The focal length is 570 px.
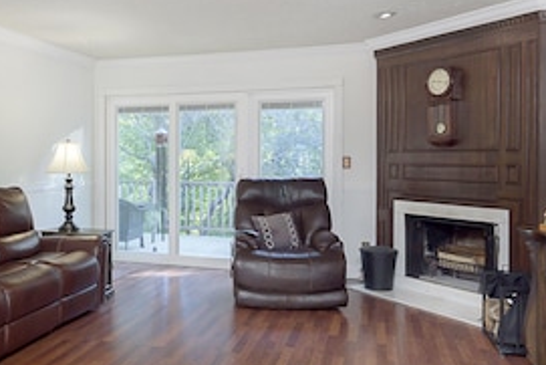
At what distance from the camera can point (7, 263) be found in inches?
152

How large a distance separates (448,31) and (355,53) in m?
1.06

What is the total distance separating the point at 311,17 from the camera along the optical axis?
15.1ft

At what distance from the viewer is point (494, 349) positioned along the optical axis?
161 inches

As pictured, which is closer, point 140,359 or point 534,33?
point 140,359

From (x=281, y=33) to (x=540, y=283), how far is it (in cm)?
302

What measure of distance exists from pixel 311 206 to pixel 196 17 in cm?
212

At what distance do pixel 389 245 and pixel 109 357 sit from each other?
309cm

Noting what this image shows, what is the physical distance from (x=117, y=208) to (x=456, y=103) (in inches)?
146

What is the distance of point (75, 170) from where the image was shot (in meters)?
4.85

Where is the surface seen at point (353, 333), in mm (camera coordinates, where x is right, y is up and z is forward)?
(516, -1047, 4271)

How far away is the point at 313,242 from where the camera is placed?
523 cm

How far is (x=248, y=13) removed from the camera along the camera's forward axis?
4.35 m

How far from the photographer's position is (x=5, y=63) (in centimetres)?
466

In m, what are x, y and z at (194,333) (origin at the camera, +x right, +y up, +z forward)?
(-0.57, -1.05, 4.01)

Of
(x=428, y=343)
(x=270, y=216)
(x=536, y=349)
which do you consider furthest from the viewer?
(x=270, y=216)

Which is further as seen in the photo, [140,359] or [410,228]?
[410,228]

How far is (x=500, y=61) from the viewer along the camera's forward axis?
4684 mm

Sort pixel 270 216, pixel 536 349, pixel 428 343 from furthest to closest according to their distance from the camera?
pixel 270 216
pixel 428 343
pixel 536 349

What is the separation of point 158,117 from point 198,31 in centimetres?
167

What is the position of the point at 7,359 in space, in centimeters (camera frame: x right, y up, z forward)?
(-162, -108, 325)

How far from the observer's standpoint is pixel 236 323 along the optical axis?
170 inches

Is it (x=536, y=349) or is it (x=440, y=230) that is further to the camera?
(x=440, y=230)
